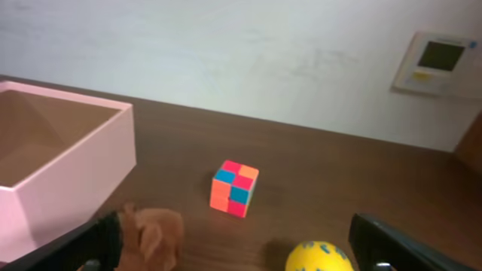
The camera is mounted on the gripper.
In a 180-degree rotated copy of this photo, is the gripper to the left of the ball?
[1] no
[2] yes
1
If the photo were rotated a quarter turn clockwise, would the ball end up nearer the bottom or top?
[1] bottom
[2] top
1
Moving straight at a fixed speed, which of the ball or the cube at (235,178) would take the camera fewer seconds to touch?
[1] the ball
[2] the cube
1
